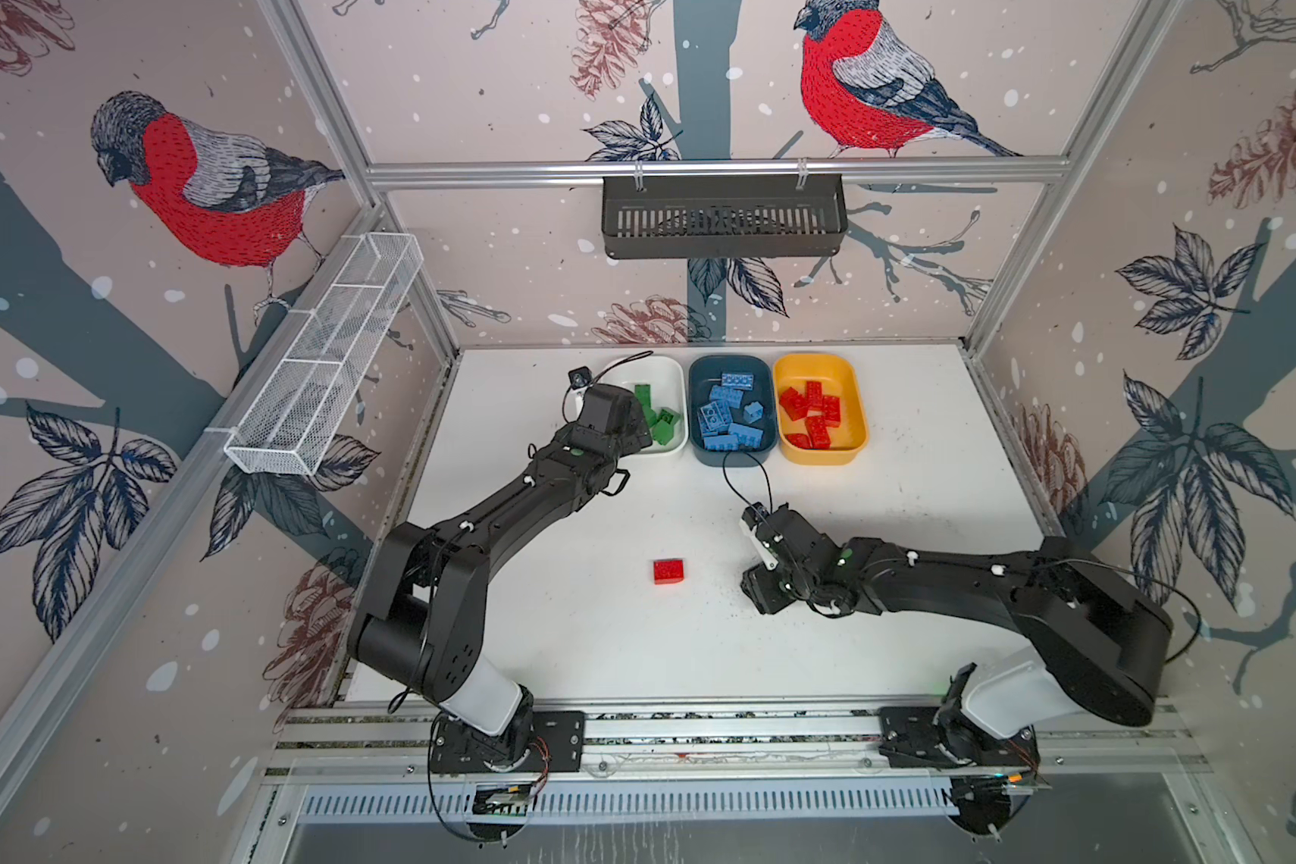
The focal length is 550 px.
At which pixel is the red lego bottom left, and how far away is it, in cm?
(667, 571), 89.3 cm
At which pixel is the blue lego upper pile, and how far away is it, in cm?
(746, 382), 115.1 cm
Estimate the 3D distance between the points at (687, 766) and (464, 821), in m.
0.289
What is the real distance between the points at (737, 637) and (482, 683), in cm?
40.9
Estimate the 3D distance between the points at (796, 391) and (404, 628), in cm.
82.7
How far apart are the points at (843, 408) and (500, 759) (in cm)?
80.6
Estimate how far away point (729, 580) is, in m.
0.894
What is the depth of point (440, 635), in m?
0.444
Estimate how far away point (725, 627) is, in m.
0.851
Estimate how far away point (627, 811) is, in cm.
70.3
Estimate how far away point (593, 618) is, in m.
0.859
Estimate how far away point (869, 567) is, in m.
0.618
